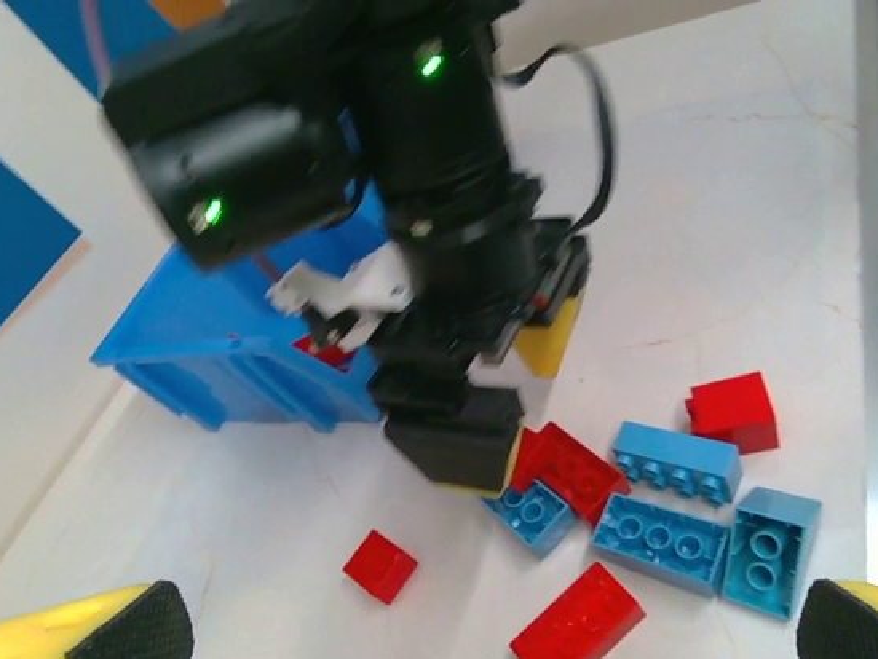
Query: With respect to the blue brick @ column 656, row 541, does a rightward slide of the gripper in the camera image move it toward it or away from it? Return JSON.
Result: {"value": "toward it"}
Query: In 'from the camera, the red lego @ column 596, row 613 is on the ___ of the light blue lego @ column 776, row 522', which option is correct, left or right? Return JSON.
Result: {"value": "left"}
Query: If this photo were rotated 90 degrees clockwise, would the light blue lego @ column 776, row 522 be below or above the red lego @ column 596, row 613? Return JSON.
Result: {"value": "below"}
